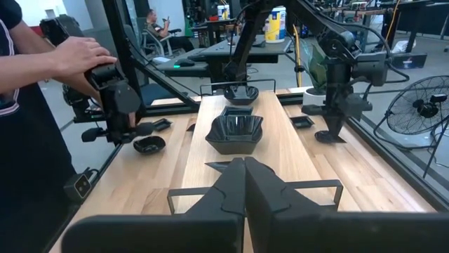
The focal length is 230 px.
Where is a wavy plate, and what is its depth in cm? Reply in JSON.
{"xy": [237, 132], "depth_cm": 39.5}
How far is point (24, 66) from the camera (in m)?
0.39
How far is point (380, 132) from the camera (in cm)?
210.3
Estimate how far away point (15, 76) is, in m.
0.38
